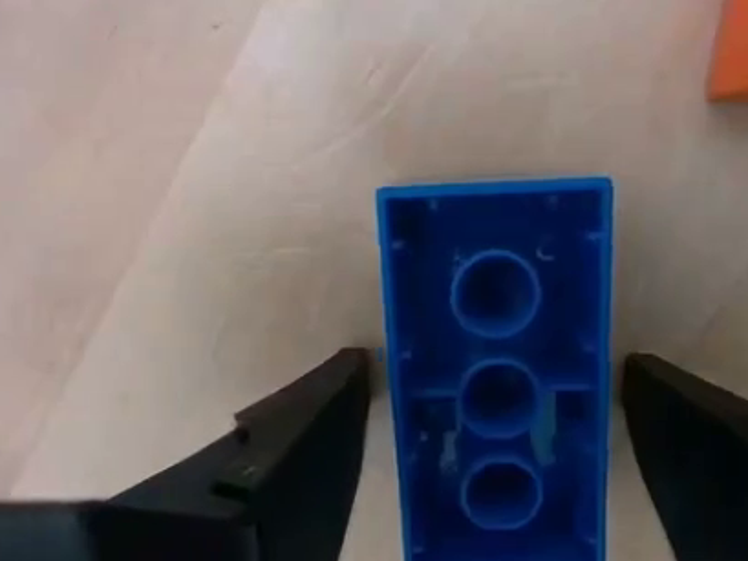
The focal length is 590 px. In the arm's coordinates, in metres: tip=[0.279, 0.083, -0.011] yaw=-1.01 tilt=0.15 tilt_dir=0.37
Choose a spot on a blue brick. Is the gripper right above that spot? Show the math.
Blue brick: at (494, 382)
Spot straight below the gripper: (500, 390)
Error right in the picture ≈ -0.002 m
Error up in the picture ≈ 0.006 m
Picture right, in the arm's axes = (cos(yaw), sin(yaw)) = (cos(-1.01), sin(-1.01)) = (0.532, -0.847)
Picture up, in the arm's axes = (-sin(yaw), cos(yaw)) = (0.847, 0.532)
Move = error right × picture right + error up × picture up = -0.002 × (0.532, -0.847) + 0.006 × (0.847, 0.532) = (0.004, 0.005) m
Target = tip + move = (0.279, 0.083) + (0.004, 0.005) = (0.283, 0.088) m
Length of the move = √(0.004² + 0.005²) = 0.006 m
Lined up (within 0.02 m)? 0.006 < 0.02, so yes
